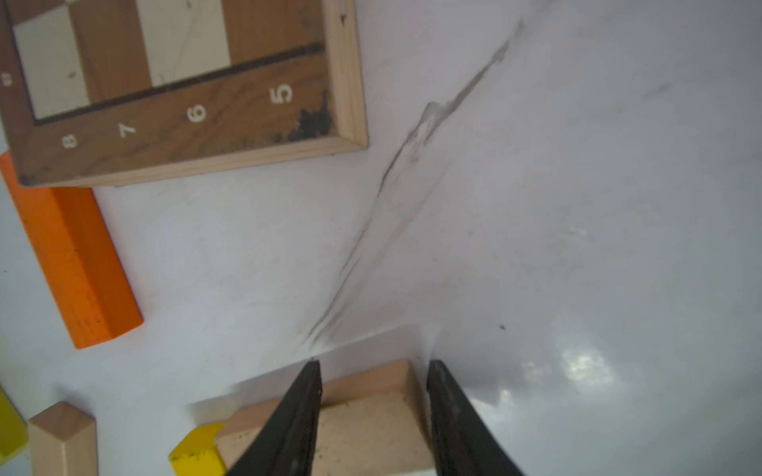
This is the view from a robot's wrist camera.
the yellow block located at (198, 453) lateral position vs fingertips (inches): left by 2.9
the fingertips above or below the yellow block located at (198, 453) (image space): above
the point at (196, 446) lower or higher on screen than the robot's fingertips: lower
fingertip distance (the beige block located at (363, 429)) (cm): 1.4
